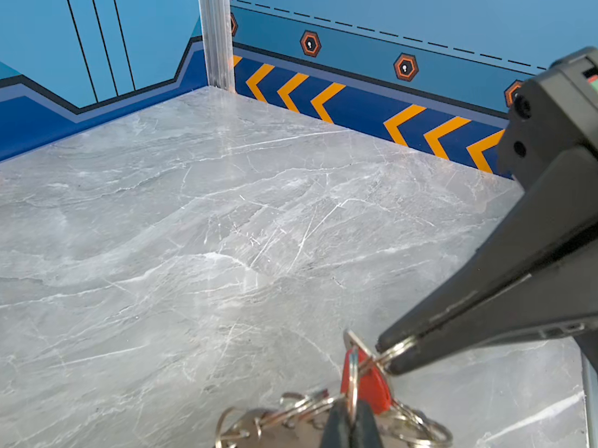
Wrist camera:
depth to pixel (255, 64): 31.3 inches
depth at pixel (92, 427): 10.9 inches
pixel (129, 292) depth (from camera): 14.5 inches
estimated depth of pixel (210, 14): 29.9 inches
